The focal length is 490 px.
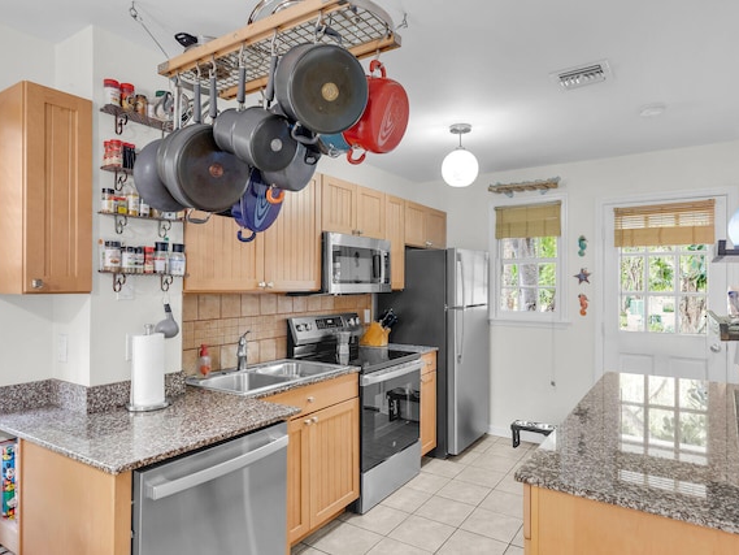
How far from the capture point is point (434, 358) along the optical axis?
398 cm

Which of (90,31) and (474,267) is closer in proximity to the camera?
(90,31)

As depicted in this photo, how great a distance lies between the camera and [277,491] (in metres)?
2.06

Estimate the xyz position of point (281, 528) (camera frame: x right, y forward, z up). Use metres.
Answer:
(-0.38, 2.09, -1.07)

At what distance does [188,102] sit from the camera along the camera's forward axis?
5.15 feet

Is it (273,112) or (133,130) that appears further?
(133,130)

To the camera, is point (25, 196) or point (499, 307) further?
point (499, 307)

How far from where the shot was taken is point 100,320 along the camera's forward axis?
6.92 ft

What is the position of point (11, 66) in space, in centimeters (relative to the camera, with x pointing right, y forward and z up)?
(-153, 212, 90)

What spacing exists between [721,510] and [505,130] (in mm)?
2746

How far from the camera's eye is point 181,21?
2.05m

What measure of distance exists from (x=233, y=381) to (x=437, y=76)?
6.65 ft

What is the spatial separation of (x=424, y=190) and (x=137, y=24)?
3.28 m

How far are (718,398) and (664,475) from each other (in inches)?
48.4

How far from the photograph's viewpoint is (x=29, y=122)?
1900 mm

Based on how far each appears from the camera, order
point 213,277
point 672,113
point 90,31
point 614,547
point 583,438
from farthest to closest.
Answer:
point 672,113 > point 213,277 > point 90,31 > point 583,438 > point 614,547

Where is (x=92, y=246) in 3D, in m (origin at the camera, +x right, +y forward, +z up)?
(-1.16, 2.08, 0.13)

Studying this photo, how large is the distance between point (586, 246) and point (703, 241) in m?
0.83

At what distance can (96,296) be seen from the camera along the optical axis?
6.87 feet

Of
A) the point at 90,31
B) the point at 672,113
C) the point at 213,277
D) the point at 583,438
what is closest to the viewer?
the point at 583,438

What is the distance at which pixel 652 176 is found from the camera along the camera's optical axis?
3861mm

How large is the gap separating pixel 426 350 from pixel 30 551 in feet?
8.91

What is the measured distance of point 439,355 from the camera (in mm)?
3986
